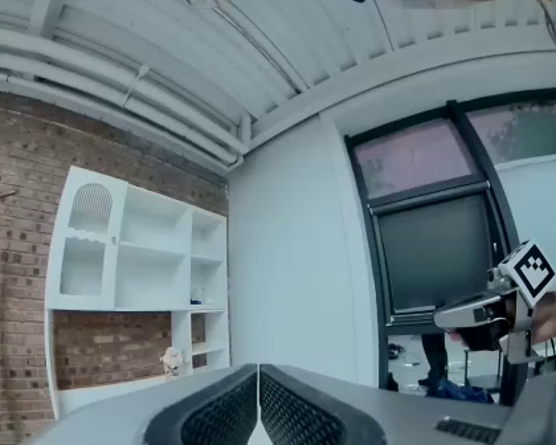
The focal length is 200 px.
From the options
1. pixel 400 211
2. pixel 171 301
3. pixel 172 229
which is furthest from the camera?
pixel 400 211

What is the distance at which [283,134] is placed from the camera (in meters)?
1.844

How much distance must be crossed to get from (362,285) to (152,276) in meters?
1.261

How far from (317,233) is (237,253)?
2.442 feet

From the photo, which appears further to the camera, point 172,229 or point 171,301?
point 172,229

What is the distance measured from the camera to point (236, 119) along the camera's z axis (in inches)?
73.89

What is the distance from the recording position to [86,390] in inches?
19.64

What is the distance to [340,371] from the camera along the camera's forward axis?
0.954 m

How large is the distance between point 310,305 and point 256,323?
1.586 feet

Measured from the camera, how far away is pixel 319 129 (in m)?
1.633

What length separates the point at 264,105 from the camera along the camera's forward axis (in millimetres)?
1782

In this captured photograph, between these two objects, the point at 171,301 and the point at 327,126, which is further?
the point at 327,126

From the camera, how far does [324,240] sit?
1.306m

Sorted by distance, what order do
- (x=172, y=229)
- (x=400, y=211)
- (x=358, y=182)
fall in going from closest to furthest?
(x=172, y=229) < (x=400, y=211) < (x=358, y=182)

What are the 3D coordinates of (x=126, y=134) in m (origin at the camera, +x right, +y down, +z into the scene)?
(-1.108, -0.729, 1.267)

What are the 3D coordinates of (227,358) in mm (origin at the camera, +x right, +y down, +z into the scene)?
(-316, 857, 1052)

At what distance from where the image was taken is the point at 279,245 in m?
1.488

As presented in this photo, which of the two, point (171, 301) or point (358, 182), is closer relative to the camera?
point (171, 301)

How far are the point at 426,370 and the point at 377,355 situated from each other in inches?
17.20

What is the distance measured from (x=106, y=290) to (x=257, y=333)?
1.082m

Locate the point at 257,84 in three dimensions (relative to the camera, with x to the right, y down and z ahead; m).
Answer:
(-0.143, -1.164, 1.575)

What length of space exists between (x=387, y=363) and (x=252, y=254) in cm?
130.0

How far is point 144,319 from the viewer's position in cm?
97.8
